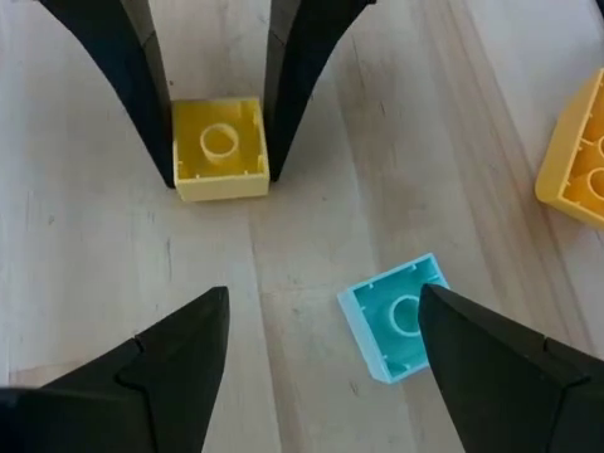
### Which direction, right or left, must x grow across the image so that the light teal block at column 395, row 318 gets a smaller x than the orange block at column 603, row 154?
a: left
b: right
b

### Which direction, as seen by the camera, would carry the orange block at column 603, row 154 toward the light teal block at column 395, row 318 rather than away from it: right or left?
a: right
b: left
b

